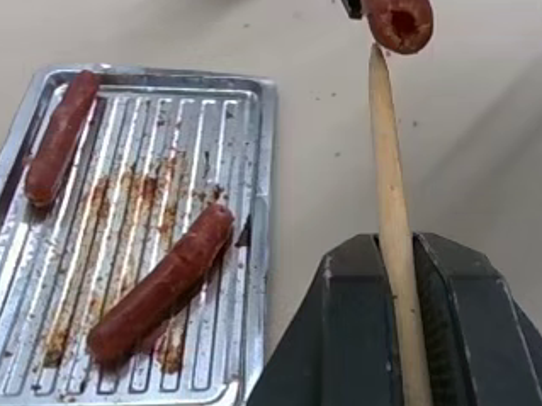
Compute the depth of the point at (422, 289) in camera coordinates. Answer in a sentence.

The distance from the camera to the point at (422, 289) is 8.3 cm.

Between the wooden skewer at (389, 204) and the tray at (237, 111), which is at greater depth? Answer in a sentence.

Between the wooden skewer at (389, 204) and the tray at (237, 111), the one lying at greater depth is the tray.

What is the distance between the camera and the point at (417, 320)? Answer in a sentence.

From where the picture was taken, the point at (417, 320) is about 8.0 cm away.

From this vantage point, how far off is the point at (510, 250)? Answer in a sentence.

Relative to the camera, the point at (510, 250) sits at a depth of 31.2 cm.

Work out how far the point at (41, 231) is from the camera's viewpoint. Tell me briefly.

The depth of the point at (41, 231) is 32.9 cm.

Looking at this photo, what's the depth of the point at (136, 53)? Tell me briefly.

The scene depth at the point at (136, 53) is 43.8 cm.

depth from camera for the point at (70, 179)
Answer in a sentence.

From the lens, the point at (70, 179) is about 35.1 cm away.

How far does the point at (231, 56) lie from the point of view of this shot? Answer in a sentence.

Judging by eye, the point at (231, 56) is 43.0 cm from the camera.

